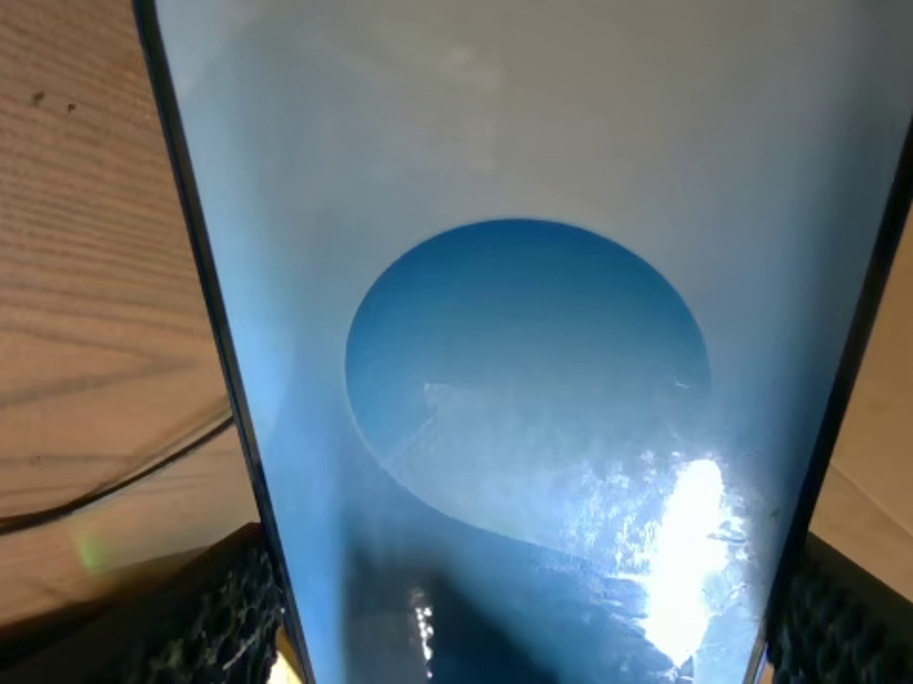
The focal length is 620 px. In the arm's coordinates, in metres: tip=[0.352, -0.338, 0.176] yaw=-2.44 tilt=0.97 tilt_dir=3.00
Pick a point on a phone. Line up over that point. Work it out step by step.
Phone: pixel (548, 202)
Where the gripper would land: (526, 561)
Error right in the image ≈ 0.023 m
Error up in the image ≈ 0.047 m
Image right, in the arm's axes = (cos(yaw), sin(yaw)) = (cos(-2.44), sin(-2.44)) = (-0.764, -0.645)
Image up, in the arm's axes = (-sin(yaw), cos(yaw)) = (0.645, -0.764)
Move = error right × image right + error up × image up = 0.023 × (-0.764, -0.645) + 0.047 × (0.645, -0.764) = (0.013, -0.051) m
New position = tip + move = (0.352, -0.338) + (0.013, -0.051) = (0.365, -0.389) m
Distance to move = √(0.013² + (-0.051)²) = 0.053 m
Already lined up (within 0.02 m)? 0.053 ≥ 0.02, so no
